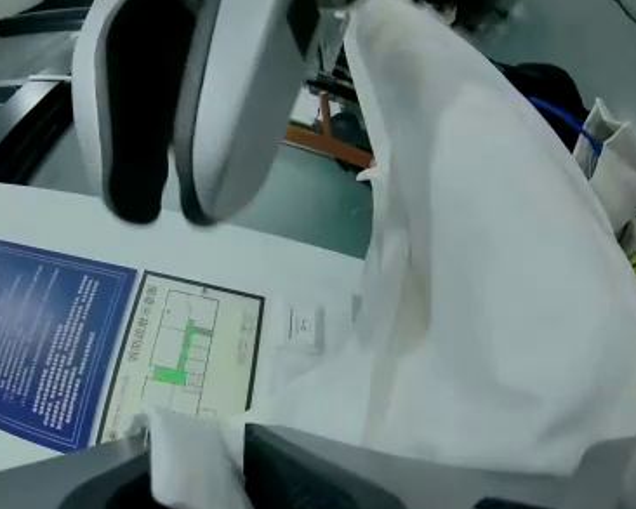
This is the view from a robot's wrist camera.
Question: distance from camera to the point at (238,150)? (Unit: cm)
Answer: Roughly 6.3 centimetres

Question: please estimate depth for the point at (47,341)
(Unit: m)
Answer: Roughly 0.232 metres

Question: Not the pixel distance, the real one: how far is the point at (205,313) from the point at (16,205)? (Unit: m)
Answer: Roughly 0.450 metres

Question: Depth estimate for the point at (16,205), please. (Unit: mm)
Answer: Roughly 295 millimetres

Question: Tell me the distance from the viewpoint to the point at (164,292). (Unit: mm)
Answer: Roughly 364 millimetres

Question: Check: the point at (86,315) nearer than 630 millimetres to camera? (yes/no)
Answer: Yes

